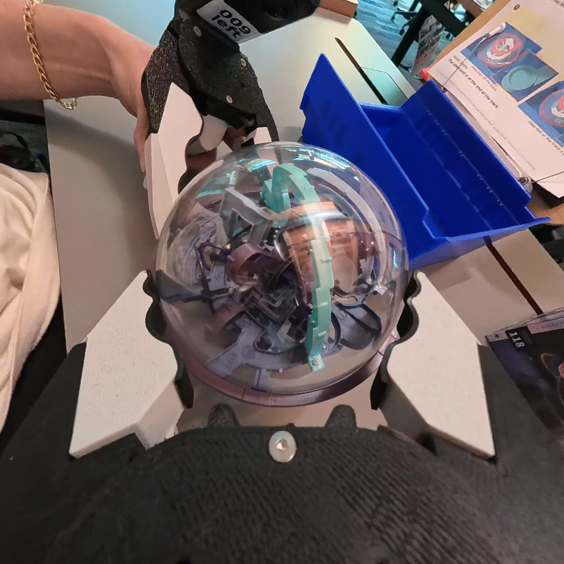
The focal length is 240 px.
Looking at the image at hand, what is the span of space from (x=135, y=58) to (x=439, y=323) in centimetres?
28.9

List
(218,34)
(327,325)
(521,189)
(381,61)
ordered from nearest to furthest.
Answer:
(327,325)
(218,34)
(521,189)
(381,61)

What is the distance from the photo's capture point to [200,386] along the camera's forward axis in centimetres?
19.1

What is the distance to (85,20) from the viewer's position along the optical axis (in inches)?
7.55

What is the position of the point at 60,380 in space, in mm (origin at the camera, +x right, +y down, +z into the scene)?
(-62, 28, 66)

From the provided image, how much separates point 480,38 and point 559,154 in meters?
0.218

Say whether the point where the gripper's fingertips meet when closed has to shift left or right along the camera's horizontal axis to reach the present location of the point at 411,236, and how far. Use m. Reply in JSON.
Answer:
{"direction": "right", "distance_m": 0.130}

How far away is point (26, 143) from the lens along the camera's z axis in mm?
721

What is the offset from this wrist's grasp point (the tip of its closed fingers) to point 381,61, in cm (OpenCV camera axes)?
(26.7, -57.9, 48.4)

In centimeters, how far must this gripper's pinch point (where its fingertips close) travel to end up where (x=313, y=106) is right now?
29.9

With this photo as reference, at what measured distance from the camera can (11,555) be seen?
0.130 ft

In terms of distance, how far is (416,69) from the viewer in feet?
7.082

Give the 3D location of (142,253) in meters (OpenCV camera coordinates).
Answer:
(-0.131, -0.026, 0.221)

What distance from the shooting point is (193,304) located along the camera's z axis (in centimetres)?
11.0

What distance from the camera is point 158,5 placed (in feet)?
1.331

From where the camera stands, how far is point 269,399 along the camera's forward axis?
0.118m

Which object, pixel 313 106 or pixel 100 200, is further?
pixel 313 106

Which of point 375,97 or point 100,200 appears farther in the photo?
point 375,97

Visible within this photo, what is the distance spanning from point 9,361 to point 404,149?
588mm

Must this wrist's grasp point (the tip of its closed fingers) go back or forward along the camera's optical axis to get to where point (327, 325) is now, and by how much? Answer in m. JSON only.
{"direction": "back", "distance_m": 0.054}

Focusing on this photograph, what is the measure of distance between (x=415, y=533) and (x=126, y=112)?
40.7 cm

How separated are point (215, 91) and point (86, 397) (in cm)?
20.5

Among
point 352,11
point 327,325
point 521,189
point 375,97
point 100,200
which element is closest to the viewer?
point 327,325

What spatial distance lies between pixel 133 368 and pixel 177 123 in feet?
0.526

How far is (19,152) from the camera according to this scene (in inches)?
27.09

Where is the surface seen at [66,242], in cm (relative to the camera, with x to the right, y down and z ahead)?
(-18.7, -3.4, 20.5)
